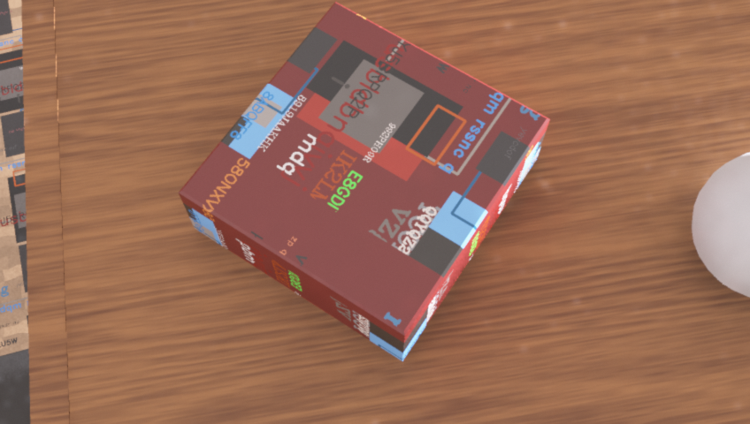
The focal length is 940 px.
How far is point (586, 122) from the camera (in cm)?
30.6
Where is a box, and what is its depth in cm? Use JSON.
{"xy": [365, 177], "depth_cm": 26.7}
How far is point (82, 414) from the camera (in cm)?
26.8
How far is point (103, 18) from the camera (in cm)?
32.3
